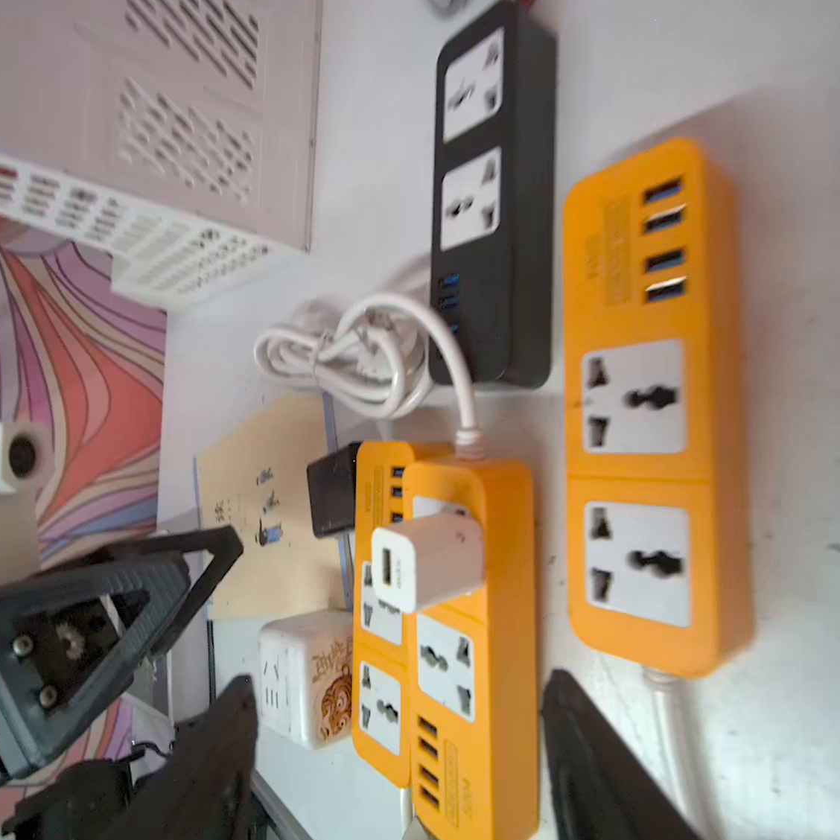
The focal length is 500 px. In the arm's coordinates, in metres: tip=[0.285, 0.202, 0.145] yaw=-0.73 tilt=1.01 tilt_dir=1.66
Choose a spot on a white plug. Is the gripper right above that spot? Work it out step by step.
White plug: at (426, 557)
Going straight down, the gripper lands at: (647, 620)
Gap right in the image ≈ -0.060 m
Gap up in the image ≈ 0.016 m
Image right, in the arm's axes = (cos(yaw), sin(yaw)) = (cos(-0.73), sin(-0.73)) = (0.745, -0.667)
Image up, in the arm's axes = (-sin(yaw), cos(yaw)) = (0.667, 0.745)
Move = gap right × image right + gap up × image up = -0.060 × (0.745, -0.667) + 0.016 × (0.667, 0.745) = (-0.034, 0.052) m
Goal = tip + move = (0.285, 0.202) + (-0.034, 0.052) = (0.251, 0.254) m
Length of the move = √((-0.034)² + 0.052²) = 0.062 m
Lined up (within 0.02 m)? 0.062 ≥ 0.02, so no
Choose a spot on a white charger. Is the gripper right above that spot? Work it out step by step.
White charger: at (307, 644)
Going straight down, the gripper lands at: (647, 620)
Gap right in the image ≈ -0.172 m
Gap up in the image ≈ -0.037 m
Image right, in the arm's axes = (cos(yaw), sin(yaw)) = (cos(-0.73), sin(-0.73)) = (0.745, -0.667)
Image up, in the arm's axes = (-sin(yaw), cos(yaw)) = (0.667, 0.745)
Move = gap right × image right + gap up × image up = -0.172 × (0.745, -0.667) + (-0.037) × (0.667, 0.745) = (-0.153, 0.087) m
Goal = tip + move = (0.285, 0.202) + (-0.153, 0.087) = (0.132, 0.289) m
Length of the move = √((-0.153)² + 0.087²) = 0.176 m
Lined up (within 0.02 m)? 0.176 ≥ 0.02, so no
